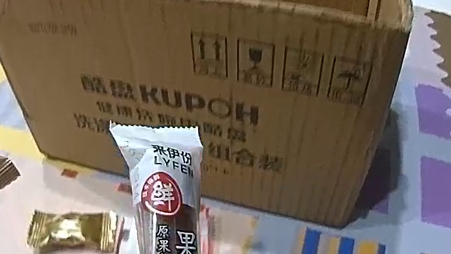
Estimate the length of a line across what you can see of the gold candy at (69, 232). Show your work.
Real size ≈ 6.2 cm
Edge pixels: (28, 232), (120, 234)
Size in the image = √((120 - 28)² + (234 - 232)²) = 92 px
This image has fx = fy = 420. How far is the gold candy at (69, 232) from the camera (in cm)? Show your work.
Depth = focal length · real size / size in the image = 420 · 6.2 / 92 = 28.3 cm
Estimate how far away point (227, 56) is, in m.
0.18
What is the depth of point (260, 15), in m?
0.16
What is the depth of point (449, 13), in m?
0.43
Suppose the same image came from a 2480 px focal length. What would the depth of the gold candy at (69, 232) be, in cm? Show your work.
Depth = focal length · real size / size in the image = 2480 · 6.2 / 92 = 167.1 cm
